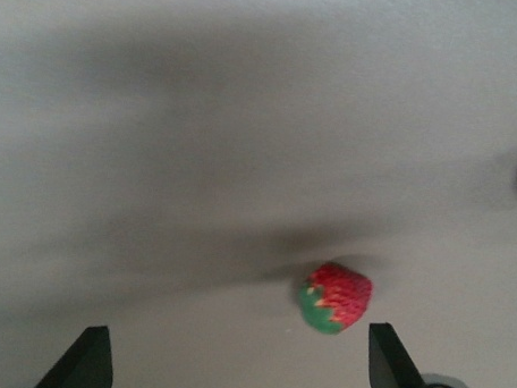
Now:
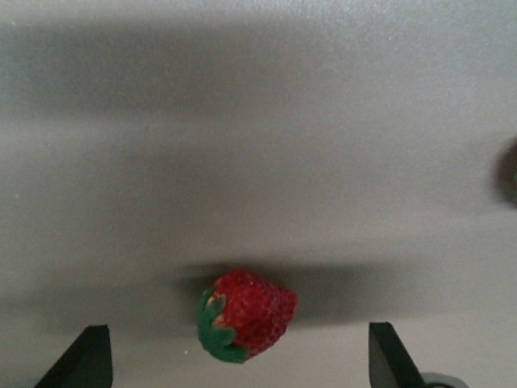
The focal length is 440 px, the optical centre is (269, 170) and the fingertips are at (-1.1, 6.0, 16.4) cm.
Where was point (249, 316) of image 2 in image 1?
[342, 299]
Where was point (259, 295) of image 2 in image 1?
[346, 284]
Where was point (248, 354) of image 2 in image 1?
[342, 327]
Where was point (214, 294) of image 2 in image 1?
[313, 284]
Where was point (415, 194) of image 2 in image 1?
[458, 198]
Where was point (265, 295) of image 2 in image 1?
[351, 283]
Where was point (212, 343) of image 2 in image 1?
[314, 321]
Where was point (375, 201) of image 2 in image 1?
[427, 206]
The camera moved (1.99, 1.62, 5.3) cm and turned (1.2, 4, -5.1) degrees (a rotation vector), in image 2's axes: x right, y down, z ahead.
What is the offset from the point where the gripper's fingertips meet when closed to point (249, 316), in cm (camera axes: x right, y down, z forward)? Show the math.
In image 1: (342, 299)
Lens distortion: small
Without the rotation = (342, 299) rotated by (-1.2, -4, 5.1) degrees = (299, 313)
Parallax in x = 299 - 249 = 50 px
Pixels from centre = 299 - 269 = 30 px
Depth = (focal length * move right - pixels from centre * move ahead) / parallax = (440 * 1.99 - 30 * 5.3) / 50 = (875.6 - 159) / 50 = 716.6 / 50 = 14.3 cm
Right of the camera = (x - centre x) * depth / focal length = (249 - 269) * 14.3 / 440 = -0.7 cm
Down from the camera = (y - centre y) * depth / focal length = (316 - 170) * 14.3 / 440 = 4.7 cm
Offset = (right, down, depth) - fingertips = (-0.7, 4.7, 14.3) - (-1.1, 6.0, 16.4) = (0.4, -1.3, -2.1) cm
Between the fingers? maybe
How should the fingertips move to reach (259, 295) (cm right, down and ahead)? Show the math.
In image 1: (346, 284)
Lens distortion: small
Without the rotation = (346, 284) rotated by (-1.2, -4, 5.1) degrees = (304, 298)
Parallax in x = 304 - 259 = 45 px
Pixels from centre = 304 - 269 = 35 px
Depth = (focal length * move right - pixels from centre * move ahead) / parallax = (440 * 1.99 - 35 * 5.3) / 45 = (875.6 - 185.5) / 45 = 690.1 / 45 = 15.3 cm
Right of the camera = (x - centre x) * depth / focal length = (259 - 269) * 15.3 / 440 = -0.3 cm
Down from the camera = (y - centre y) * depth / focal length = (295 - 170) * 15.3 / 440 = 4.3 cm
Offset = (right, down, depth) - fingertips = (-0.3, 4.3, 15.3) - (-1.1, 6.0, 16.4) = (0.8, -1.7, -1.1) cm
Between the fingers? maybe
